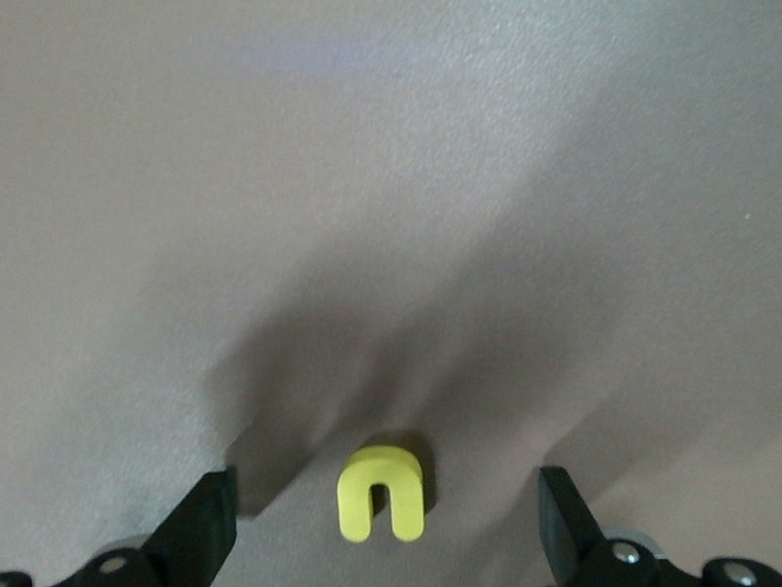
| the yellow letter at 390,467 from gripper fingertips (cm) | 2.8 |
